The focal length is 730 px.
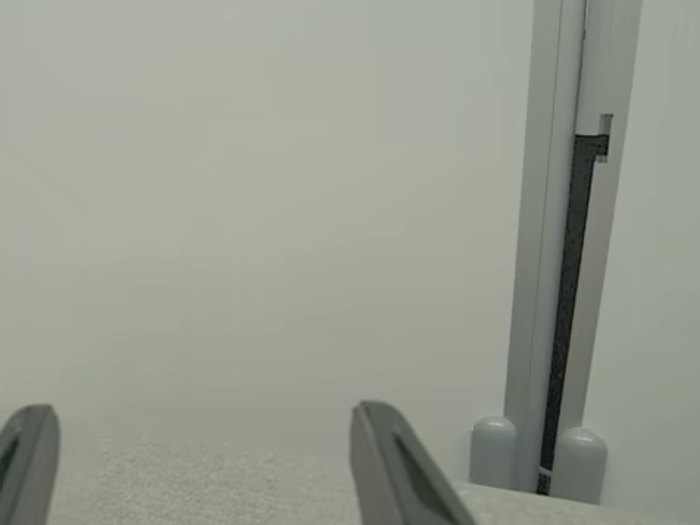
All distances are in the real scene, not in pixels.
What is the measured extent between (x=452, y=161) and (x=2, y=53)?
0.465 m

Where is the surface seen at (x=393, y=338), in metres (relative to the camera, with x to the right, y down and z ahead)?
(0.038, 0.070, 0.679)

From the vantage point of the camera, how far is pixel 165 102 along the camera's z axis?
68.3 centimetres

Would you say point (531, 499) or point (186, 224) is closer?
point (531, 499)

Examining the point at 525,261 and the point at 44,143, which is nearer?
the point at 525,261

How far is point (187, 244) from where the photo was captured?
2.351 ft

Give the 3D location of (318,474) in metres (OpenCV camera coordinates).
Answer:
(-0.015, 0.107, 0.364)

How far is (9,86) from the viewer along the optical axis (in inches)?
28.69

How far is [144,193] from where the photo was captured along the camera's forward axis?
715mm

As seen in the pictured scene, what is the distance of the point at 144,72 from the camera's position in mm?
681

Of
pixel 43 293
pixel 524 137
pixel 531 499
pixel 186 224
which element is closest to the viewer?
pixel 531 499

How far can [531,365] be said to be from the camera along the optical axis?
0.653 meters

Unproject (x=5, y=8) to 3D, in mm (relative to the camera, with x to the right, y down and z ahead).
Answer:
(-342, -258, 705)

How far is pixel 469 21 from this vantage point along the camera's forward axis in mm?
595

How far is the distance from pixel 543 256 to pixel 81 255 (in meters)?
0.459

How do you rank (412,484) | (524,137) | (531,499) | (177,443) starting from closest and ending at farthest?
(412,484), (531,499), (177,443), (524,137)

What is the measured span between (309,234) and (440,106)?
153 mm

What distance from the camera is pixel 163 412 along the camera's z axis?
0.782 m

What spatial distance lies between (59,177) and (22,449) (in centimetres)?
71.5

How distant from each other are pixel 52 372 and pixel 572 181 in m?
0.594

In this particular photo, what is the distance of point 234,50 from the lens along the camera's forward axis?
0.652m

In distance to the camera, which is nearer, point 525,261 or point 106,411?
point 525,261

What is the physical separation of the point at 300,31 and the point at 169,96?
138 mm
